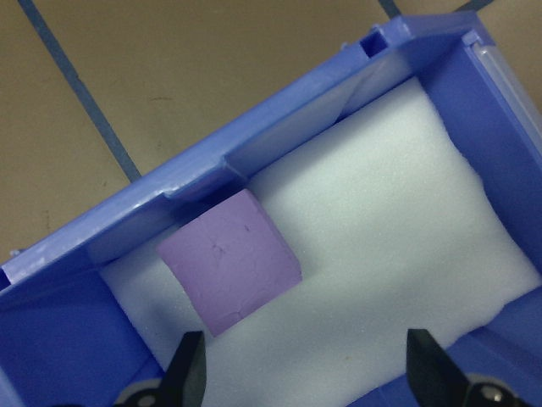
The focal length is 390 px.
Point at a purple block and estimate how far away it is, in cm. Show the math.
Location: (232, 262)
Endpoints: (185, 291), (277, 230)
Apparent size = √((277 - 185)² + (291 - 230)²) = 110 px
Physical size ≈ 5.9 cm
Distance from the camera = focal length × physical size / apparent size = 390 × 5.9 / 110 = 20.9 cm
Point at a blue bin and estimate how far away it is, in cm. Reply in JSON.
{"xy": [72, 348], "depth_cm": 21.4}
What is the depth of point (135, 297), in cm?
26.9
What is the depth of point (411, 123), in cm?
27.4
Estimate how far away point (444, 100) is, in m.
0.270
